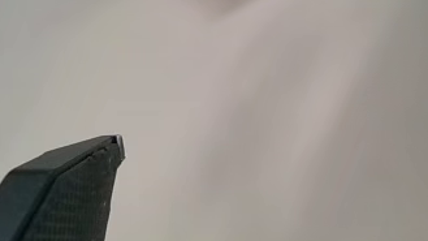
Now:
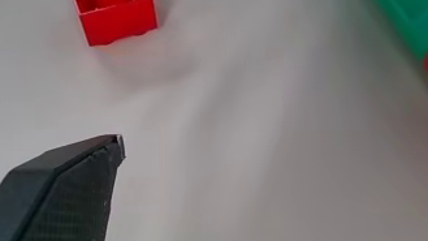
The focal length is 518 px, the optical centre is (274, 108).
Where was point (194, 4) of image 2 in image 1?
out of view
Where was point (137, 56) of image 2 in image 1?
out of view
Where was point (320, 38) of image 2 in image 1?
out of view
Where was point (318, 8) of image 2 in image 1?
out of view
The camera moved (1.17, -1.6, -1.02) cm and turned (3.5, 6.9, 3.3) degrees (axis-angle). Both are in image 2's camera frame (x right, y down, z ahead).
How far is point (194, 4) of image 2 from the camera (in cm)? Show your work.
Match in image 1: out of view, so can't triangulate
Depth by eye ≈ 25.4 cm
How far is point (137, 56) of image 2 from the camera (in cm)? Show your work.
Match in image 1: out of view, so can't triangulate
Depth by eye ≈ 23.3 cm
